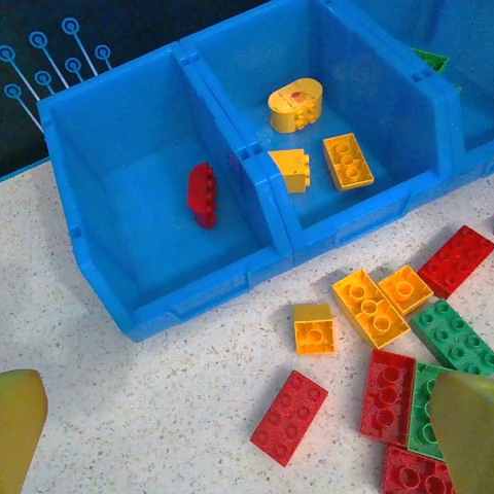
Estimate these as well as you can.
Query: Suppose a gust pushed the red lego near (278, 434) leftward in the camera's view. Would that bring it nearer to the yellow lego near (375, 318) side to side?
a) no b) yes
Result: a)
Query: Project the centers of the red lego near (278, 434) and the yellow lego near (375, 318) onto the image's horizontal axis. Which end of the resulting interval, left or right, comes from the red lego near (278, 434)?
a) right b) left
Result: b)
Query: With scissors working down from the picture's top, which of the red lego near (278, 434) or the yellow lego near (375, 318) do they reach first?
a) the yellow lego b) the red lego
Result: a)
